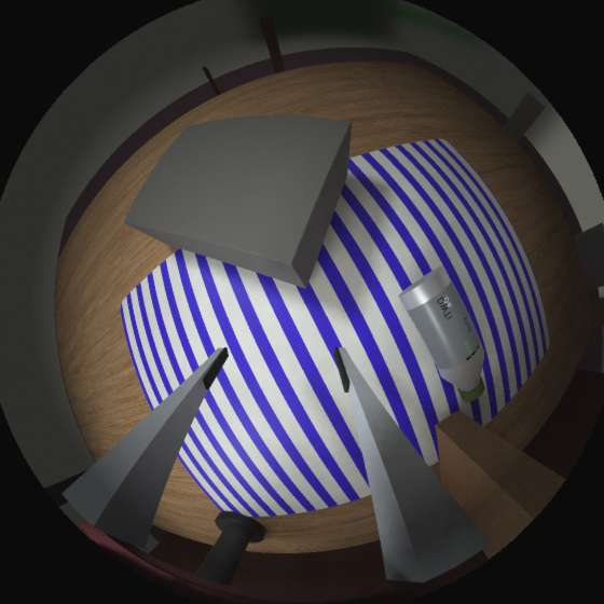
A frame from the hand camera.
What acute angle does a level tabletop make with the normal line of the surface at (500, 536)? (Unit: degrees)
0
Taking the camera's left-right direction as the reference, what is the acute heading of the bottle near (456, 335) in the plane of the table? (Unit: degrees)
58
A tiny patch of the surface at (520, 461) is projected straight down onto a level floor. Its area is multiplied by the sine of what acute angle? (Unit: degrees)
0
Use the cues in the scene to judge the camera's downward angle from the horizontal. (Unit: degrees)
81
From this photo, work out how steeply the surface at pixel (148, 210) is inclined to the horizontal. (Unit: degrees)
0
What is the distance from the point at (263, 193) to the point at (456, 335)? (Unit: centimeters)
19.1
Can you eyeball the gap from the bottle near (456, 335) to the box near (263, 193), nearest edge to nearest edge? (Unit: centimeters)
8.7
